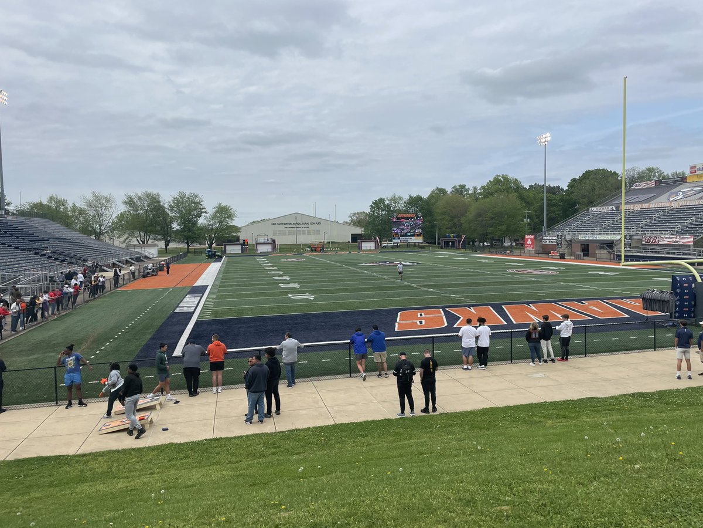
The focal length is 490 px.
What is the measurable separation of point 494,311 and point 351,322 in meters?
7.11

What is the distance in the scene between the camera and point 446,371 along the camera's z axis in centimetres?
1420

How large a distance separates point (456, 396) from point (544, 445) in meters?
4.04

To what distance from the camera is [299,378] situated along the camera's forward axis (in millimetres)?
13641

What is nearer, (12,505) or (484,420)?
(12,505)

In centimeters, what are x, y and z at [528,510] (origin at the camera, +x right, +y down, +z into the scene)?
(205, 285, 562)

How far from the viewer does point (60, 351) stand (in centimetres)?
1722

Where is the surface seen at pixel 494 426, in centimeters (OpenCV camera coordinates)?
(282, 319, 959)

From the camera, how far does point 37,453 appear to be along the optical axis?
9.06 meters

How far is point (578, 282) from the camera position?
113ft

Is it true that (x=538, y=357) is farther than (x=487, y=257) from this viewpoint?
No

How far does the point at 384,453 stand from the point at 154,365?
9.18 metres

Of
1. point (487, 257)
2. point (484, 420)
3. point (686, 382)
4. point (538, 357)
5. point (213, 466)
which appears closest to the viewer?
point (213, 466)

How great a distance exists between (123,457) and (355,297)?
21.0 metres

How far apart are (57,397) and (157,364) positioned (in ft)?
8.74

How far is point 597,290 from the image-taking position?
30016mm

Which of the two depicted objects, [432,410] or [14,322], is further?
[14,322]

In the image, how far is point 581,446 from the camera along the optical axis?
25.0 feet

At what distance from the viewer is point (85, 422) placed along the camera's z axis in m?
10.6

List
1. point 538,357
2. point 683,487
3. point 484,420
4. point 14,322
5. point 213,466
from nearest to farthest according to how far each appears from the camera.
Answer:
point 683,487, point 213,466, point 484,420, point 538,357, point 14,322

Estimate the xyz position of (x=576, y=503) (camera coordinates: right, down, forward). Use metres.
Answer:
(2.63, 2.80, 5.70)

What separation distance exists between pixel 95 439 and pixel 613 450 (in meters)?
9.34

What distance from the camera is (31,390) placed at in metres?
12.7
